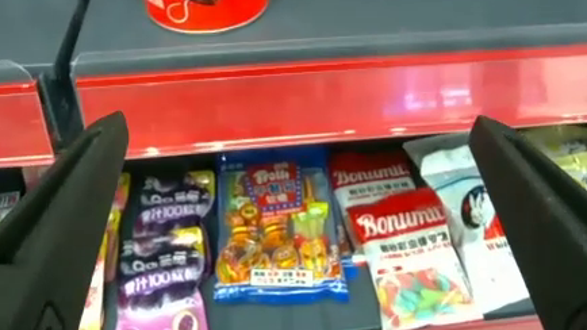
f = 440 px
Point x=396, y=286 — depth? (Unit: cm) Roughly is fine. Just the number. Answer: 55
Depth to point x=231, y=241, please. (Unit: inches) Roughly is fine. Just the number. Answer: 22
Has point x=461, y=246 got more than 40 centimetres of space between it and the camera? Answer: Yes.
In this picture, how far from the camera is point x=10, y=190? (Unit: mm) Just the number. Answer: 627
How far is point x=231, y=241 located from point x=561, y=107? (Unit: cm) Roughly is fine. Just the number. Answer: 41
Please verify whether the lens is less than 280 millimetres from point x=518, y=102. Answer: Yes.
